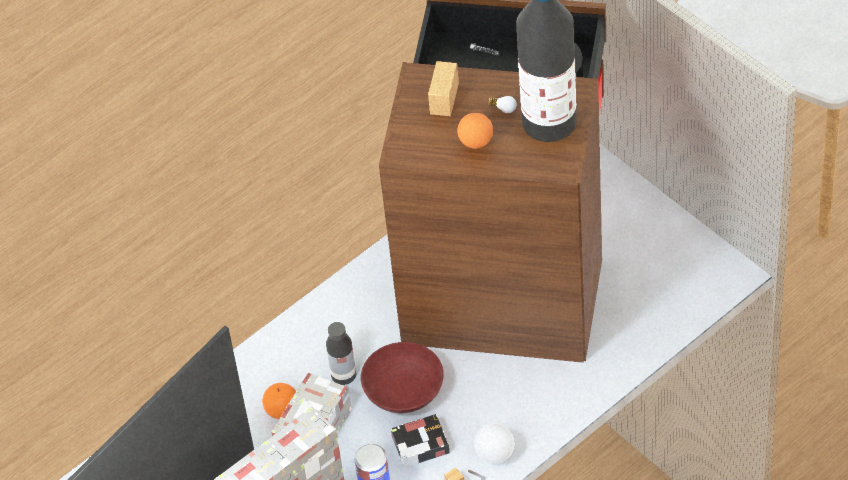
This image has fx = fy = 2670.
- From the camera's point of view, is the ball at 494,443 more than 10 metres away?
= No
- distance from camera to the box at 420,440 in m?
= 4.46
- Along the viewing direction, how far away is the bottle at 340,354 in m?
= 4.50
- Depth to the point at 412,439, please. Report lengths in m.
= 4.46
- How far is the point at 374,221 from me, looking through this camera in m?
= 5.96
- closer to camera: the point at 413,393 or the point at 56,39?
= point at 413,393
- What's the range from the camera to the point at 293,296 in m?
= 5.85
